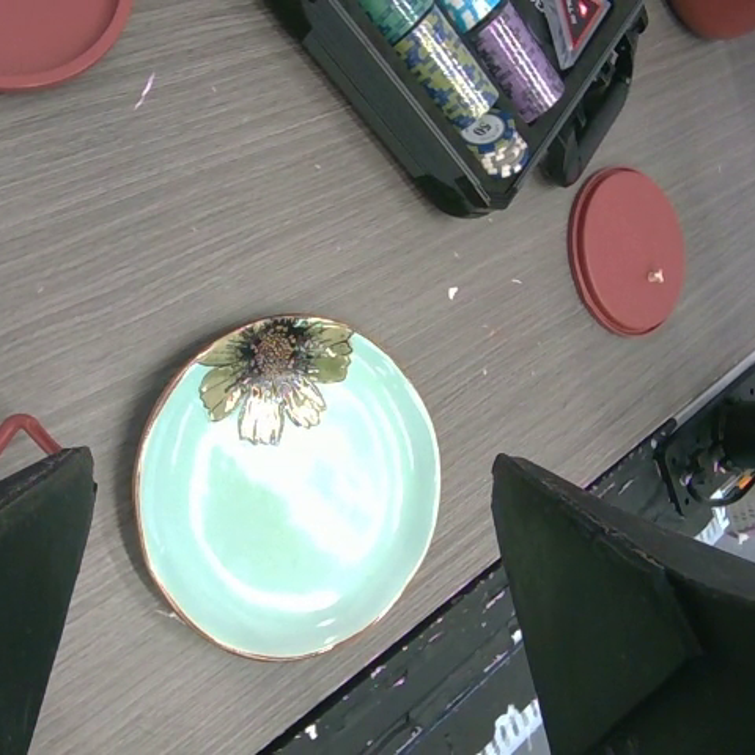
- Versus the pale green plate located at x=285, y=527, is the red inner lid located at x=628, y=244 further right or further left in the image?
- right
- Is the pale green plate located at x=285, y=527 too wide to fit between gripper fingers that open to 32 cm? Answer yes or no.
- no
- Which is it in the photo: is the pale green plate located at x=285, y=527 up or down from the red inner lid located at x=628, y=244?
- down
